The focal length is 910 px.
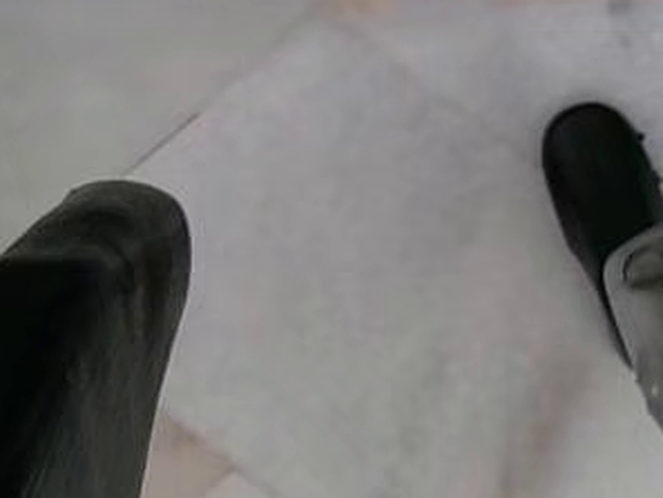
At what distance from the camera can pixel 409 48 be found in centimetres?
62.3

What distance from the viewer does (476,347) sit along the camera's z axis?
647mm

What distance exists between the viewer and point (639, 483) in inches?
25.29

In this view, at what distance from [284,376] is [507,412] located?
161 millimetres

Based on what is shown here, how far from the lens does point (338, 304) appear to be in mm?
661

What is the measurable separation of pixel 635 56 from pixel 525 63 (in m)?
0.074

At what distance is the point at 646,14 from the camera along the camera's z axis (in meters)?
0.594

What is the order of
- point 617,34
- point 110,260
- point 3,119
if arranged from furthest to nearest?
point 3,119 → point 617,34 → point 110,260

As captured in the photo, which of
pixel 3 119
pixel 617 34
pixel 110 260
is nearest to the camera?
pixel 110 260

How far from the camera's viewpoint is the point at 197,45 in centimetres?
64.8

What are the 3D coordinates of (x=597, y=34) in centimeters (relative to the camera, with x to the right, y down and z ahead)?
(18.1, -14.5, 60.1)

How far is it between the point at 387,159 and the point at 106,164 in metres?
0.206

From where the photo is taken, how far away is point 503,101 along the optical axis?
0.618 meters

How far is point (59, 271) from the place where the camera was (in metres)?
0.075

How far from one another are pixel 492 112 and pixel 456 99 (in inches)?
1.03

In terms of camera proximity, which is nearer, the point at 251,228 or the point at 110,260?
the point at 110,260

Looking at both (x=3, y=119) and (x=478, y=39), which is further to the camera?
(x=3, y=119)

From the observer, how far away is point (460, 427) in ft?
2.162

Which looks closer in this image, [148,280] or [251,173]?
[148,280]

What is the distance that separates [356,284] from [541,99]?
7.23 inches

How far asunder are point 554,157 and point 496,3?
0.113m

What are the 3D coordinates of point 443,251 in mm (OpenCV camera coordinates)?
(79, 2, 641)

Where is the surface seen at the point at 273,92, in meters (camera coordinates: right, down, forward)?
(-0.040, -0.110, 0.644)
